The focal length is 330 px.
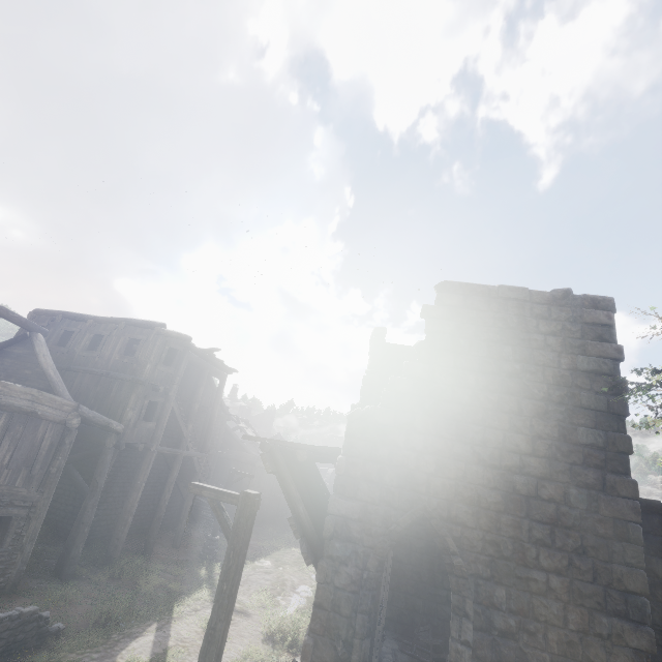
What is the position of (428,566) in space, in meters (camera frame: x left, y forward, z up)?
(-3.31, 11.20, -7.96)

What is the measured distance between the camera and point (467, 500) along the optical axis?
7.00 metres

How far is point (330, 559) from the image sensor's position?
6898mm

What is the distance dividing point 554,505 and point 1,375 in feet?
64.7

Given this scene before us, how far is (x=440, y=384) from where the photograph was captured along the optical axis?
26.2 feet

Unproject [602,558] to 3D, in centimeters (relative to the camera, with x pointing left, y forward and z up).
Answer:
(-522, 637, -437)

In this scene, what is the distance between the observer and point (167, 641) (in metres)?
9.73

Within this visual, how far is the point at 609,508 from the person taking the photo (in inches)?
260

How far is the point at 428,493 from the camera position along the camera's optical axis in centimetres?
713

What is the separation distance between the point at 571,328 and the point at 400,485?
18.4 ft

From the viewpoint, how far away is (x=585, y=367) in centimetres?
764

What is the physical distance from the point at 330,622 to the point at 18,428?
36.6ft

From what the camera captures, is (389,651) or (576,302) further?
(389,651)

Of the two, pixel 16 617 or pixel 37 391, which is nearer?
pixel 16 617

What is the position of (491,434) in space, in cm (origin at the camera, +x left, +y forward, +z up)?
(-360, 741, -233)

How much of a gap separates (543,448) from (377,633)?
5.15 m

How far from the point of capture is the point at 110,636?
9.37m

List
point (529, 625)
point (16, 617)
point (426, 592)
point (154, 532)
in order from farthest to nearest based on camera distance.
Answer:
point (154, 532), point (426, 592), point (16, 617), point (529, 625)

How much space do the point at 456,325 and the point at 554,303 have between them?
2.51 m

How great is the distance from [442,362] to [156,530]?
57.6ft

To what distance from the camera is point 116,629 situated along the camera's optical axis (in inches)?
377

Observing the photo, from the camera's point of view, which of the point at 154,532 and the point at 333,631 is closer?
the point at 333,631

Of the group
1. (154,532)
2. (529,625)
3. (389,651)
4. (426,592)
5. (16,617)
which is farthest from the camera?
(154,532)
